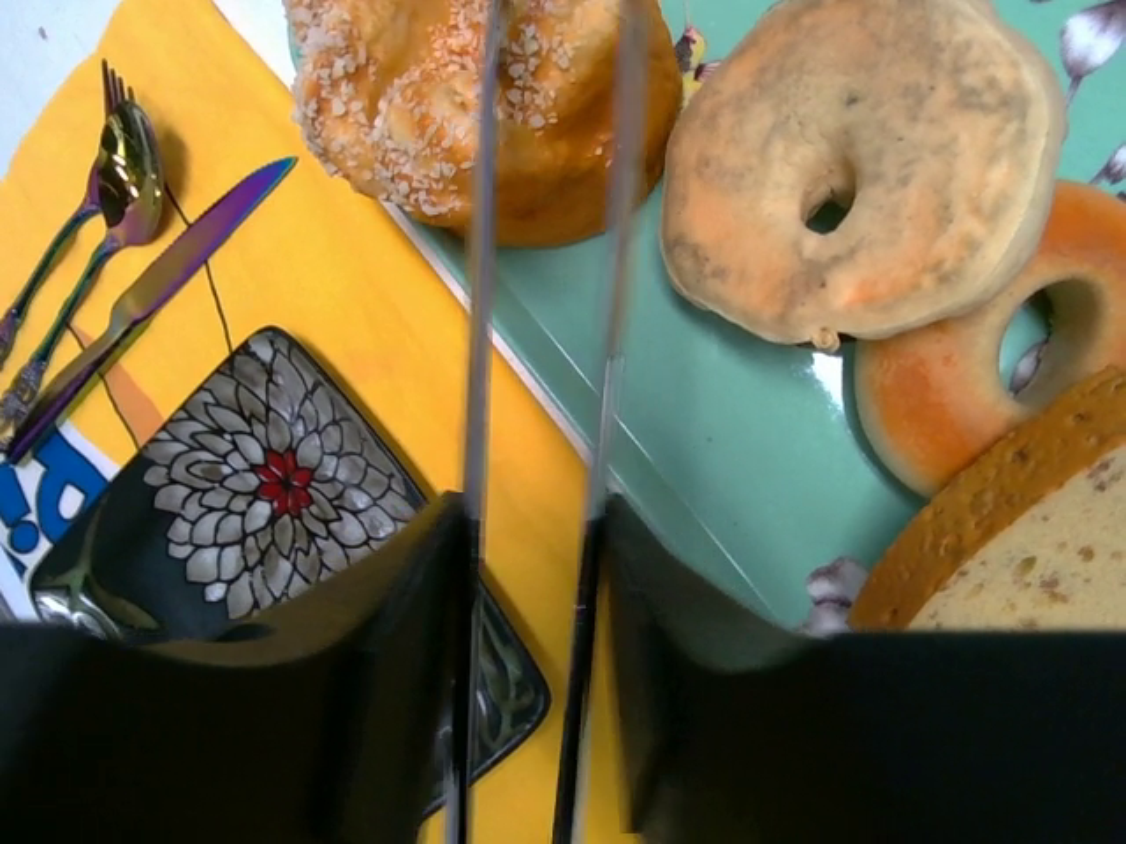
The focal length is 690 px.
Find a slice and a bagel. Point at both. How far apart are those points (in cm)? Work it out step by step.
Slice: pixel (1017, 545), depth ≈ 17.3 cm
Bagel: pixel (912, 113), depth ≈ 17.6 cm
Offset in the image plane ≈ 11.4 cm
Depth offset = 17.6 − 17.3 = 0.3 cm
Distance = √(offset in the image plane² + depth offset²) = √(11.4² + 0.3²) = 11.4 cm
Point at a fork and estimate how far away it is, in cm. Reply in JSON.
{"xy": [111, 83], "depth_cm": 29.3}
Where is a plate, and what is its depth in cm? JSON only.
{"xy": [268, 487], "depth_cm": 29.6}
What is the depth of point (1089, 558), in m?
0.173
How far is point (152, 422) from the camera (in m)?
0.322
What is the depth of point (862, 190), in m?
0.183
